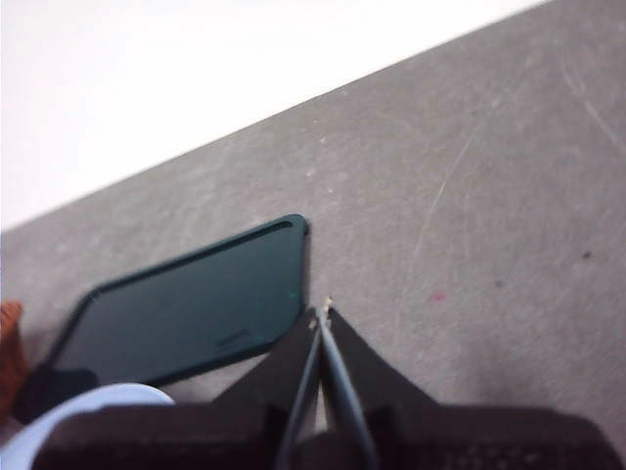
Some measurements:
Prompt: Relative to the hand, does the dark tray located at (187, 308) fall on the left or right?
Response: Left.

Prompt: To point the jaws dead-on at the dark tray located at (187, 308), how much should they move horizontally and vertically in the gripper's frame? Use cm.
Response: Left by 11.6 cm / down by 12.6 cm.

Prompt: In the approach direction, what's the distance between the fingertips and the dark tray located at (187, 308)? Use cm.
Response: Around 22.8 cm.

